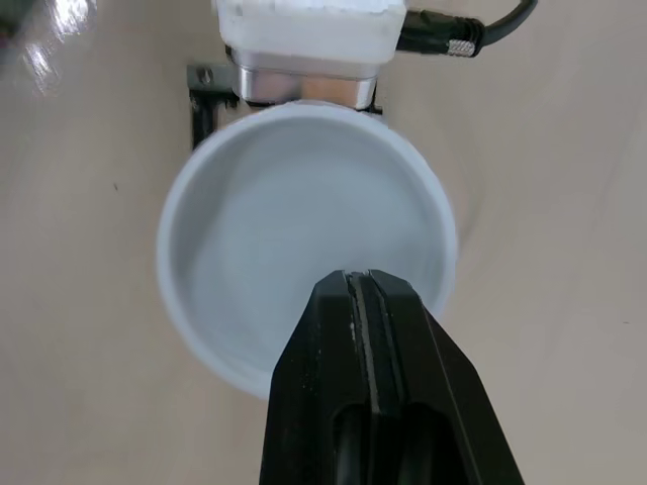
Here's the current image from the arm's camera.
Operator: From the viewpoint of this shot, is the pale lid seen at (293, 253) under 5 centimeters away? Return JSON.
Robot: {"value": false}
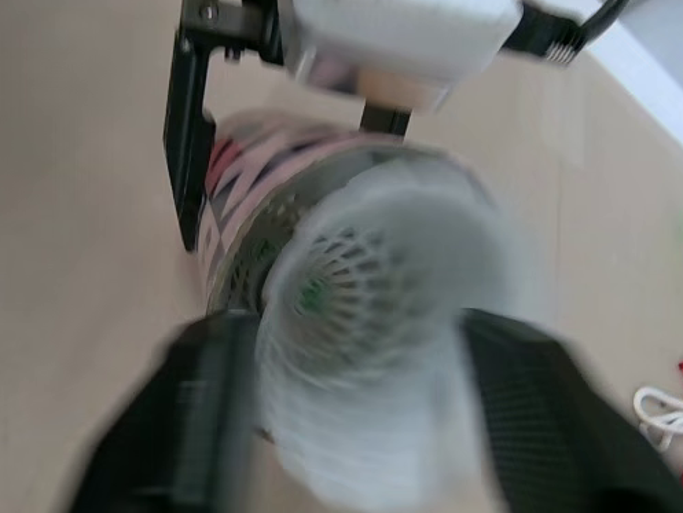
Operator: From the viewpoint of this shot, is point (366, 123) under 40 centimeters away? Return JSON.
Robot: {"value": true}
